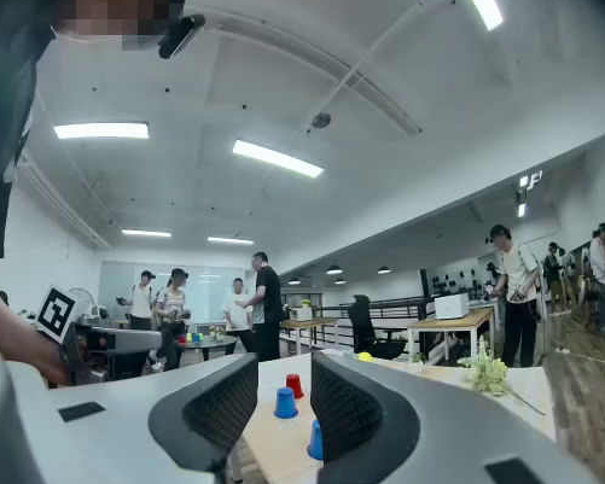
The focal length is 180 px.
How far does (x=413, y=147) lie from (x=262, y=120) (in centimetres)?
237.4

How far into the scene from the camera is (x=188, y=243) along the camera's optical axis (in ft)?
16.08

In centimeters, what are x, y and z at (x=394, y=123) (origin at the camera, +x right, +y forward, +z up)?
(137.9, 242.3, 177.5)

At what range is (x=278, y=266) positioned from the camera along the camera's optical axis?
6.20 m

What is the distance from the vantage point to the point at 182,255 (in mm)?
4735

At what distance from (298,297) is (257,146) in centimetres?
532.3

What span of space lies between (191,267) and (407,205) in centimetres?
545.2

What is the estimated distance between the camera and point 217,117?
2.37 meters

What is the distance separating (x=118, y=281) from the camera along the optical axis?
3537 mm

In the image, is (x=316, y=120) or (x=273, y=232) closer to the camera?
(x=316, y=120)

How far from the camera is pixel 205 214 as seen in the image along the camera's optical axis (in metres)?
4.77

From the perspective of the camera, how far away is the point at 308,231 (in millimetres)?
4869

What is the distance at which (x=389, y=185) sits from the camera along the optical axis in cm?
298.3

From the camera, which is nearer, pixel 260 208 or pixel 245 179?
pixel 245 179

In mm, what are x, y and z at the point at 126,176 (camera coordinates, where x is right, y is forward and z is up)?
(-3703, 2850, 1546)

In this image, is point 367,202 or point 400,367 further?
point 367,202

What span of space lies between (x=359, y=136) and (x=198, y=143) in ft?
8.87
